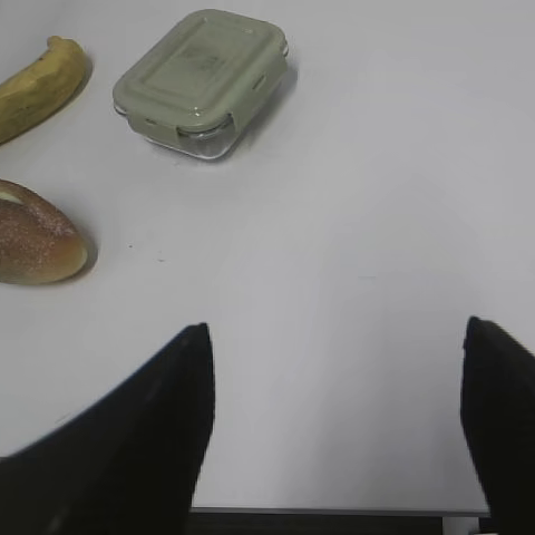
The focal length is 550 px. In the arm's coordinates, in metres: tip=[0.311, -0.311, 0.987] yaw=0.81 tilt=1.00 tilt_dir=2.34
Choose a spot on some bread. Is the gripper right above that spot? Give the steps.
Bread: pixel (33, 245)
Where the gripper would land: (307, 510)
Error right in the picture: about -0.181 m
Error up in the picture: about 0.156 m
Picture right, in the arm's axes = (cos(yaw), sin(yaw)) = (cos(0.81), sin(0.81)) = (0.689, 0.724)
Picture up, in the arm's axes = (-sin(yaw), cos(yaw)) = (-0.724, 0.689)
Move = error right * picture right + error up * picture up = -0.181 * (0.689, 0.724) + 0.156 * (-0.724, 0.689) = (-0.238, -0.024) m
New position = tip + move = (0.311, -0.311) + (-0.238, -0.024) = (0.073, -0.335) m
Distance to move = sqrt((-0.238)^2 + (-0.024)^2) = 0.239 m
Lined up (within 0.02 m)? 0.239 >= 0.02, so no
